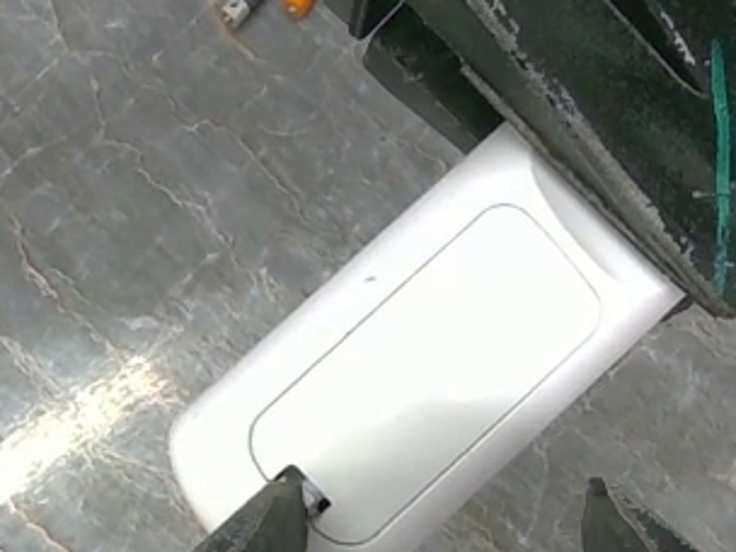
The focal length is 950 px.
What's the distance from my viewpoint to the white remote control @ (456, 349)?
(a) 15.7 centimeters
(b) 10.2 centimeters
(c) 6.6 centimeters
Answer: (a) 15.7 centimeters
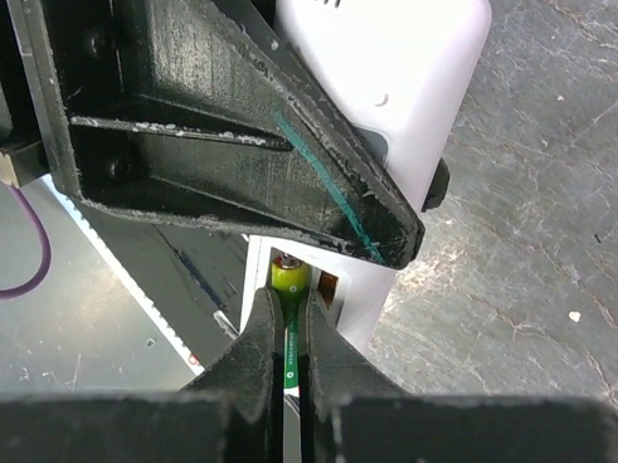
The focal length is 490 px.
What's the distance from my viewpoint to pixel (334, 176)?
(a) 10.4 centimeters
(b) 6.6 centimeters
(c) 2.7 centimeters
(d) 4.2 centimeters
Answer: (a) 10.4 centimeters
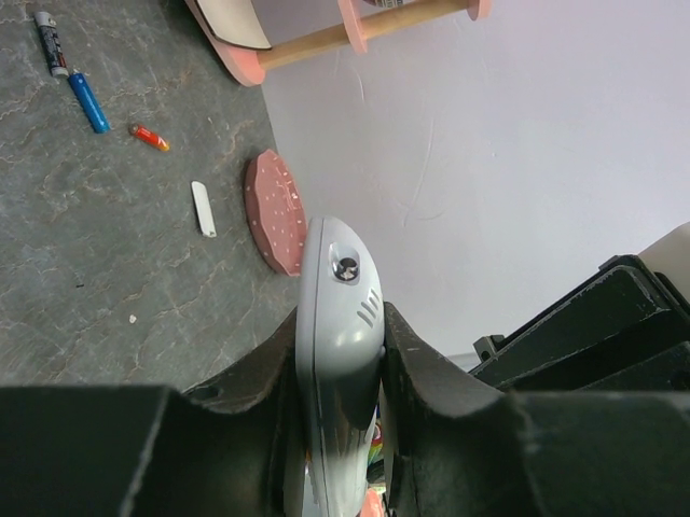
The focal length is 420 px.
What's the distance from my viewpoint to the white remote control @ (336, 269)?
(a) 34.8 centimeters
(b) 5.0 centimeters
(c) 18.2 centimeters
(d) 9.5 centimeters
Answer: (d) 9.5 centimeters
